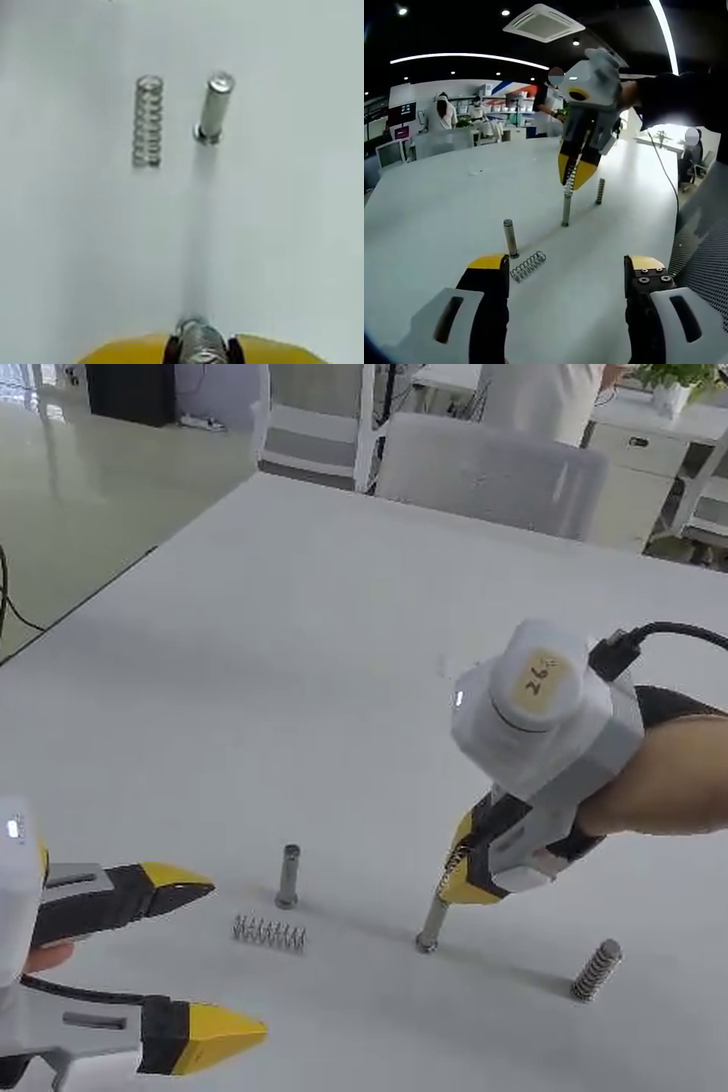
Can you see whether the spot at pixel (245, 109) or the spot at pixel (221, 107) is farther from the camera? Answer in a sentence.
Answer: Comparing the spot at pixel (245, 109) with the spot at pixel (221, 107), the object at greater depth is the spot at pixel (245, 109).
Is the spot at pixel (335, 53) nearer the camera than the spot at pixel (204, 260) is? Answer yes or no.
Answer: no
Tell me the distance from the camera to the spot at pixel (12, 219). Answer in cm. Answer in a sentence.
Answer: Judging by eye, the spot at pixel (12, 219) is 20.3 centimeters from the camera.
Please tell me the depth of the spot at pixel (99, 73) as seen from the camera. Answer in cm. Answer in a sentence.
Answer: Measured from the camera, the spot at pixel (99, 73) is 24.2 centimeters away.
